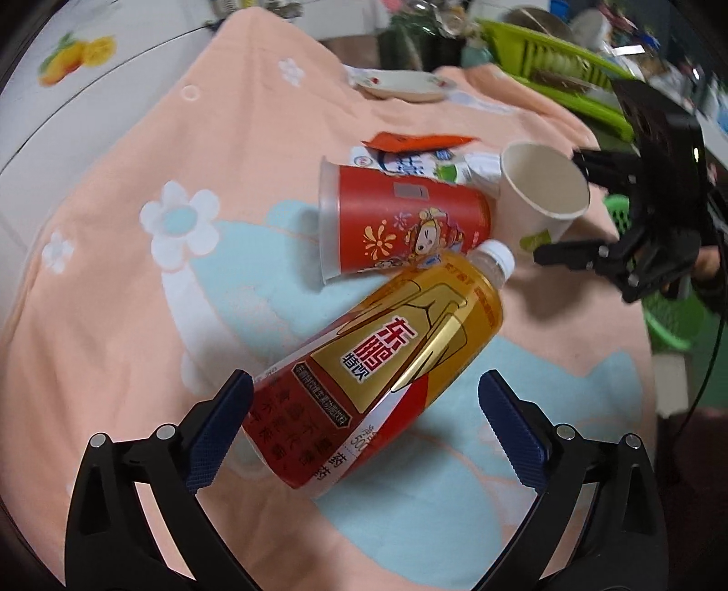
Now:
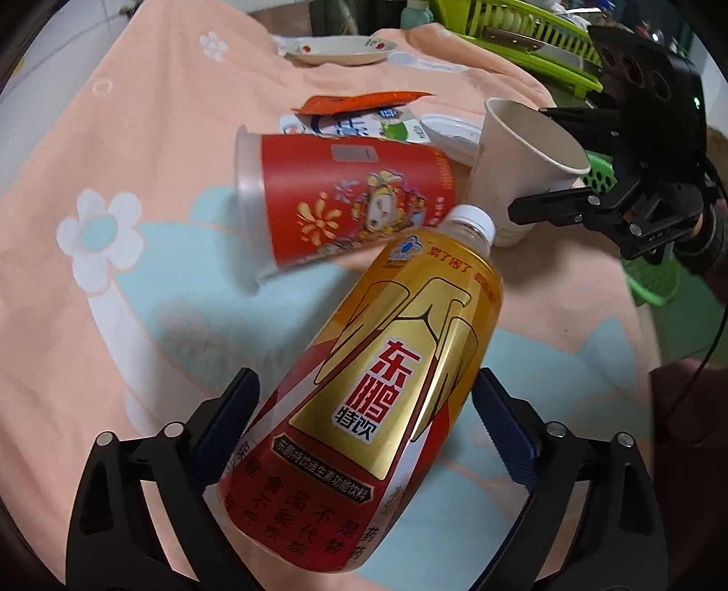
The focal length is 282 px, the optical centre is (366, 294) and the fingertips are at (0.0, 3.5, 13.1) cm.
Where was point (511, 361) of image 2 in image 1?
[522, 373]
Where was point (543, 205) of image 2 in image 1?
[563, 252]
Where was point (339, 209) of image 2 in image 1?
[395, 234]
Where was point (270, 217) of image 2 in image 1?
[341, 234]
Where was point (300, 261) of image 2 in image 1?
[360, 270]
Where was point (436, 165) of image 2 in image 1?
[475, 205]
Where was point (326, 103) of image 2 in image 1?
[391, 140]
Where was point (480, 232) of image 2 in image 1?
[499, 263]
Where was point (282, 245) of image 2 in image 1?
[348, 256]
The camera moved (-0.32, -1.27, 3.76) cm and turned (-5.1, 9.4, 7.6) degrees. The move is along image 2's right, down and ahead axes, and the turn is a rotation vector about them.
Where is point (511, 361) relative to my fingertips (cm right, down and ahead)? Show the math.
In image 1: (522, 373)
Lens distortion: too large to triangulate
Depth by eye ≈ 15.0 cm
Right of the camera ≈ 8.7 cm
Down from the camera ≈ 4.0 cm
From the fingertips = (right, down, depth) - fingertips = (8.7, 4.0, 15.0) - (0.0, 3.5, 13.1) = (8.7, 0.5, 1.9) cm
Would the fingertips close on that exact spot? no
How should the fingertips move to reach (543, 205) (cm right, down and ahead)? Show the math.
In image 1: (563, 252)
Lens distortion: too large to triangulate
Depth by eye ≈ 11.9 cm
Right of the camera ≈ 9.2 cm
Down from the camera ≈ -4.6 cm
From the fingertips = (right, down, depth) - fingertips = (9.2, -4.6, 11.9) - (0.0, 3.5, 13.1) = (9.2, -8.1, -1.2) cm
Would the fingertips close on that exact spot? no
